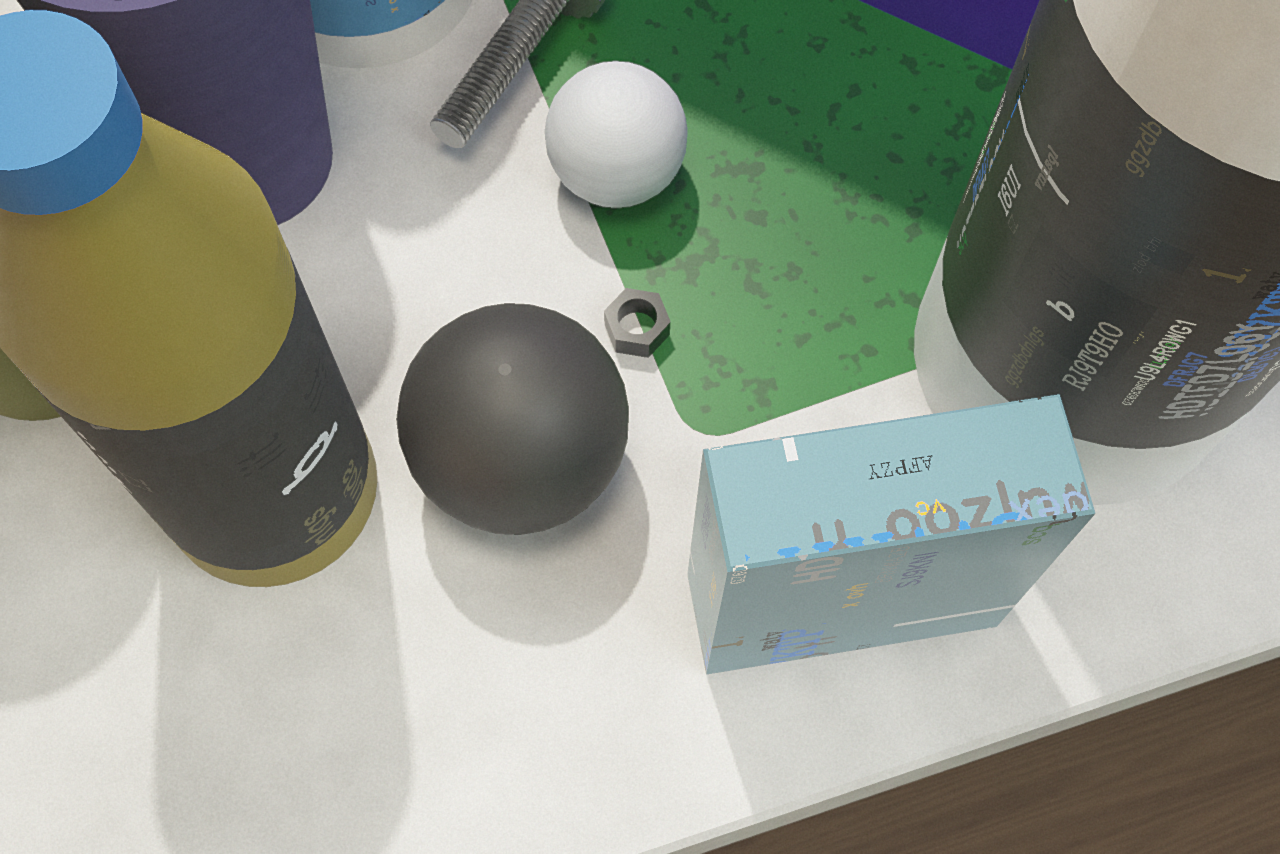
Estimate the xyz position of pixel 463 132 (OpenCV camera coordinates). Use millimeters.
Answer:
(-50, -83, 416)

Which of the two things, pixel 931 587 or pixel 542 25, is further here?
pixel 542 25

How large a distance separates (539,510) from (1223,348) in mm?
156

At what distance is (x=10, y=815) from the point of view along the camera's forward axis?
1.174 ft

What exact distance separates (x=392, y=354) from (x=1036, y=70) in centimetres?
19.5

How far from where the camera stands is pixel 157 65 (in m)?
0.336

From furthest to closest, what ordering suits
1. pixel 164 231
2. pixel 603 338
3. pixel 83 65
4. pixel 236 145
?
pixel 603 338 > pixel 236 145 > pixel 164 231 > pixel 83 65

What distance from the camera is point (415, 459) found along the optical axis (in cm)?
35.3

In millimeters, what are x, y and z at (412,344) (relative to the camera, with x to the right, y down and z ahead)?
(-63, -23, 408)

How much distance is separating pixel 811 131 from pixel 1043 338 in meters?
0.134

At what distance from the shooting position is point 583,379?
34.8cm

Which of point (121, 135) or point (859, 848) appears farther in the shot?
point (859, 848)

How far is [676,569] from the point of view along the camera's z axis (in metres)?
0.383

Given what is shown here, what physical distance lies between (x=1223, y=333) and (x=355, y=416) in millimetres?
199

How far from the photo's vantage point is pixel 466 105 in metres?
0.416

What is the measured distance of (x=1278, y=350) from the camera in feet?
1.014

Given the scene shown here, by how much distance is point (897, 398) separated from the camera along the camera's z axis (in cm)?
40.3
